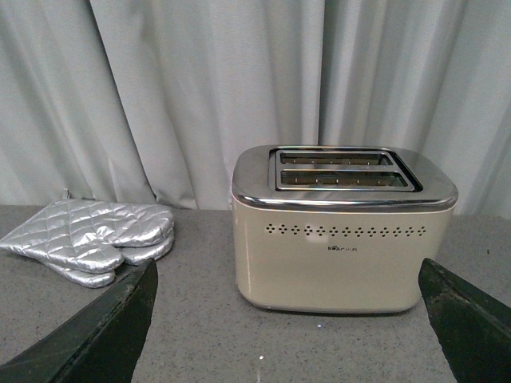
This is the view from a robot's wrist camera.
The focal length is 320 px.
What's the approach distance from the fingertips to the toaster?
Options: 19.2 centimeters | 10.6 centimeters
19.2 centimeters
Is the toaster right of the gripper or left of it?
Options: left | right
right
